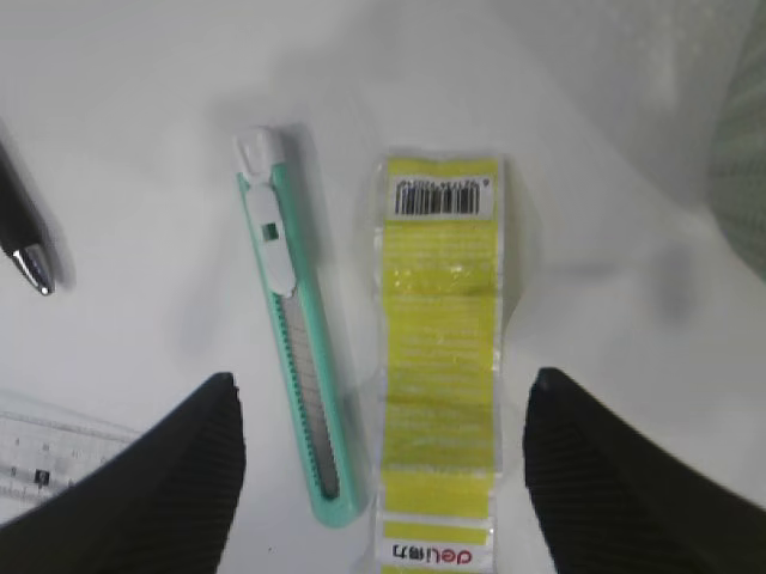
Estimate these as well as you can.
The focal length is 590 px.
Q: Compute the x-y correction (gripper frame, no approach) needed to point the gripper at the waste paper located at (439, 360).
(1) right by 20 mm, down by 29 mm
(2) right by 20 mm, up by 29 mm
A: 1
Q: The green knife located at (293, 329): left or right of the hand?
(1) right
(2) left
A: 2
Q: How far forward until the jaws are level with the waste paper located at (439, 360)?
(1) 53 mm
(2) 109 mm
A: 1
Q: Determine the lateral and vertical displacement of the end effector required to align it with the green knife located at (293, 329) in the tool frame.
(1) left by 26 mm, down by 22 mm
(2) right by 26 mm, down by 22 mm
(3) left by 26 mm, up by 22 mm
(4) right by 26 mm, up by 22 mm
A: 1
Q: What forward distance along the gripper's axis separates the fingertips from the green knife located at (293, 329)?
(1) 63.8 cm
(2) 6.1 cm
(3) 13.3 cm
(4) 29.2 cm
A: 2
